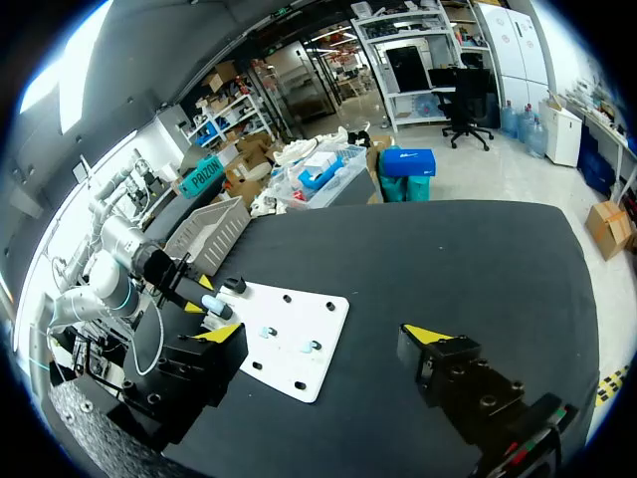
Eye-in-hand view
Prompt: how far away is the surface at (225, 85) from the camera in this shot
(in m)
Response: 2.509 m

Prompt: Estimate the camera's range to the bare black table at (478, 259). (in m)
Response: 0.252 m

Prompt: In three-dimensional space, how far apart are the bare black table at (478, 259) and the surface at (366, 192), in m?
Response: 0.643 m

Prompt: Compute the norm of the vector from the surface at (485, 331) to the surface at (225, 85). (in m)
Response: 4.216 m

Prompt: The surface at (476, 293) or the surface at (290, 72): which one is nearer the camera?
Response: The surface at (476, 293)

